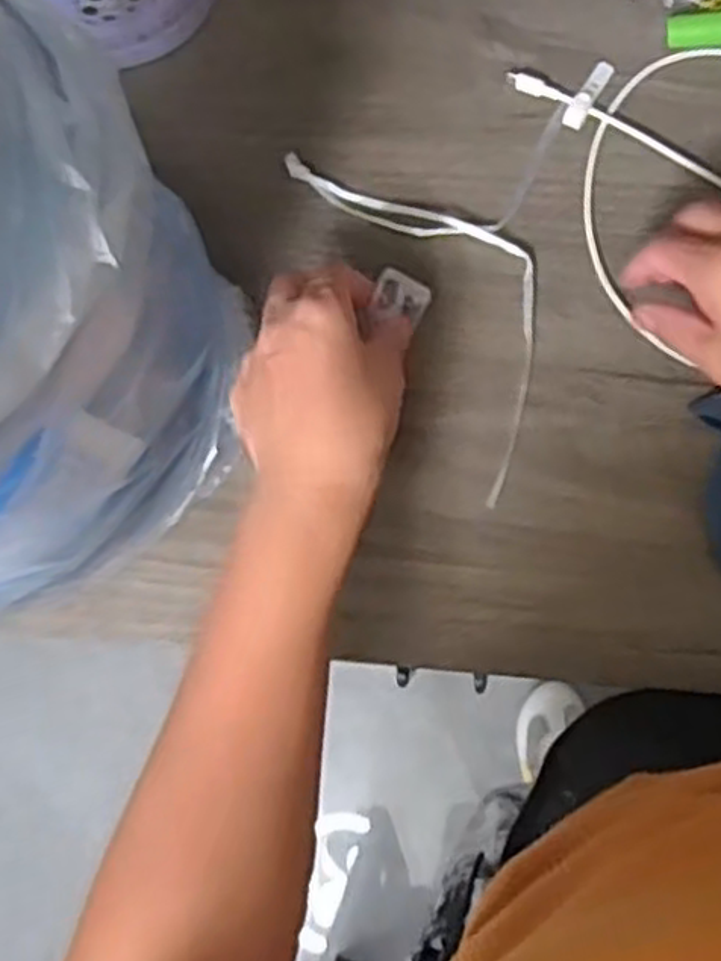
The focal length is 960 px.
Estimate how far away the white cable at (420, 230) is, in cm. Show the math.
Edges: (285, 155), (496, 506)
True span ~ 22.7 cm
Span in the image = sqrt((496 - 285)**2 + (506 - 155)**2) = 410 px
Depth = focal length * true span / span in the image = 960 * 22.7 / 410 = 53.2 cm
